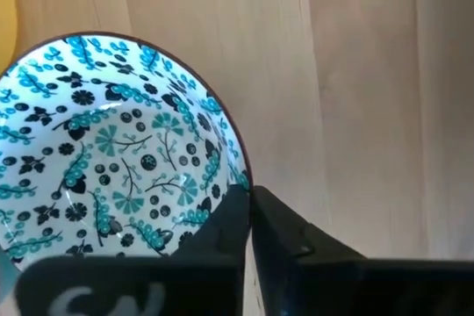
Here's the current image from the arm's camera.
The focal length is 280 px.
left or right of the jaws: the bowl near (111, 158)
Tell me briefly.

Left!

I need the approach-axis distance from the fingertips to the bowl near (111, 158). Roughly is fine. Tell me briefly.

About 4cm, forward only.

